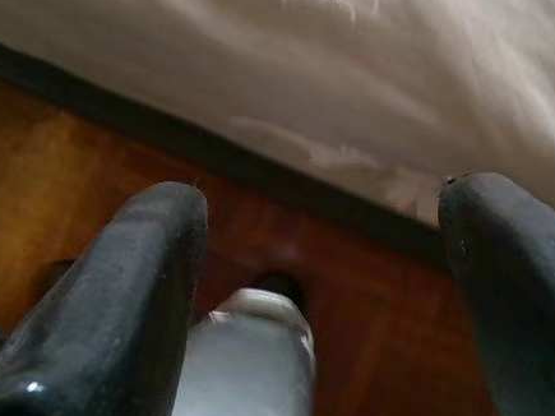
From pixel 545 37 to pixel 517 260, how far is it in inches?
7.42

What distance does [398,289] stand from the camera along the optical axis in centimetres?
65.8

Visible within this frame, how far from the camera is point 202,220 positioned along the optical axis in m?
0.098

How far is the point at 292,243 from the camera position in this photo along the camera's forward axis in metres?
0.661

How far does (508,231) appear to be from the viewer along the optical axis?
0.238ft

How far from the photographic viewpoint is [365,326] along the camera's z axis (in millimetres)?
660

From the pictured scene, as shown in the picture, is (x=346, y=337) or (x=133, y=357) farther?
(x=346, y=337)

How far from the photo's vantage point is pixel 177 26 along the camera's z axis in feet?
0.881

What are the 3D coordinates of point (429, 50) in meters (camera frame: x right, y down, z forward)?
(0.070, -0.073, 0.228)

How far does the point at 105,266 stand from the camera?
0.215ft

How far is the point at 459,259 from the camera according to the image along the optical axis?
92 mm

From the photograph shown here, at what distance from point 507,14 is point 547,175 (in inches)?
3.59

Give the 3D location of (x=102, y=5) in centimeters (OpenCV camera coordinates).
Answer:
(-9.6, -11.1, 27.6)

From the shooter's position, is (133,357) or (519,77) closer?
(133,357)

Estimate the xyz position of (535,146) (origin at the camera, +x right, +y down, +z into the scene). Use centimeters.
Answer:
(12.8, -3.1, 24.4)

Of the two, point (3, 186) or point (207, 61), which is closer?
point (207, 61)

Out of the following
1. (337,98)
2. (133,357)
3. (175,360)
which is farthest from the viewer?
(337,98)

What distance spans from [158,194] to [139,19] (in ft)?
0.721

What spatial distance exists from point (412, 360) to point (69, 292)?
0.656 metres

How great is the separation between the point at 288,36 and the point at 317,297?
463 mm

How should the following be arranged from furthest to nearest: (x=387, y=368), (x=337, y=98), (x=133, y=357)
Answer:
(x=387, y=368)
(x=337, y=98)
(x=133, y=357)

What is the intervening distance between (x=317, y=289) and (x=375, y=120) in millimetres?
412

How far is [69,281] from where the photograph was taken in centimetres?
6.5
